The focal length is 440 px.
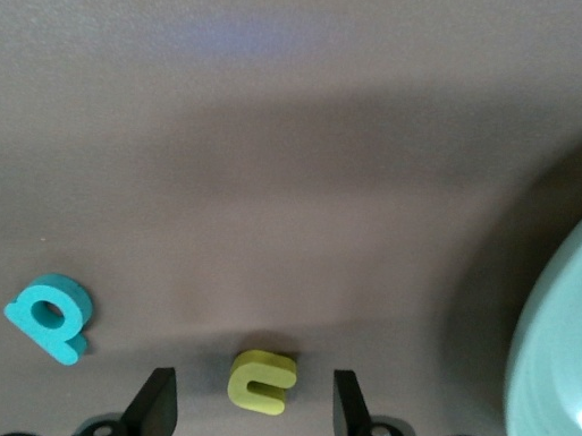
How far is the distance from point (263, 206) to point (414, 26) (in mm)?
72

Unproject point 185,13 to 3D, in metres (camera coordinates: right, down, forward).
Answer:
(-0.031, -0.060, 0.129)

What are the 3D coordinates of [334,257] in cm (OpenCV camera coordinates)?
(1.5, 1.4, 15.6)

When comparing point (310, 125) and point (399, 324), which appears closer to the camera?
point (310, 125)

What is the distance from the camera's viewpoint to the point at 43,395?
0.570 ft

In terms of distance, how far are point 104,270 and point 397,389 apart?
0.402 feet

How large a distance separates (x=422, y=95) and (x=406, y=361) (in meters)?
0.100

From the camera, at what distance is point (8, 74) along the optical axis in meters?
0.133

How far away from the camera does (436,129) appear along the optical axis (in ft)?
0.464

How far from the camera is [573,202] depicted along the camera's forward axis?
0.492 feet

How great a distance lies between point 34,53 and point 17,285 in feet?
0.268

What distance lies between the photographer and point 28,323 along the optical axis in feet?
0.503

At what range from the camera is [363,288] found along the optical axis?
0.525 ft

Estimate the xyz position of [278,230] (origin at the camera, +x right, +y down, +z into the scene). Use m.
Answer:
(-0.004, 0.004, 0.152)

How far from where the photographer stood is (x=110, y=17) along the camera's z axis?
12.9 centimetres

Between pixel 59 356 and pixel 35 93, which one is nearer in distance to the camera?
pixel 35 93

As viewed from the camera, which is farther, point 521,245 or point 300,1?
point 521,245

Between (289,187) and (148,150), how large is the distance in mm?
47

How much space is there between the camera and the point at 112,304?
0.525 ft

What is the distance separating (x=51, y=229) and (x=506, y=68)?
0.516ft

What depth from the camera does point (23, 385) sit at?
0.172 meters
